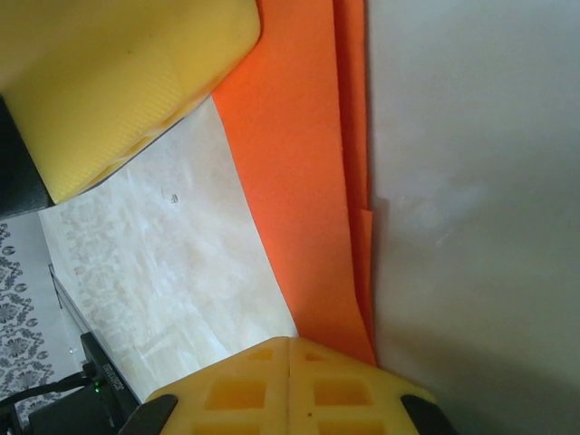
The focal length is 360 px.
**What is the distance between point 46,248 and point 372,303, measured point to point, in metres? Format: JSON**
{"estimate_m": 0.573}

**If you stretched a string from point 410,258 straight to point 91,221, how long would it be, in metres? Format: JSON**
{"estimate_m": 0.235}

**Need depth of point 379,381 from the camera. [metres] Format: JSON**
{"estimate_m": 0.067}

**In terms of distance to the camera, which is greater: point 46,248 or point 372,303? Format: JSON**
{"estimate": "point 46,248"}

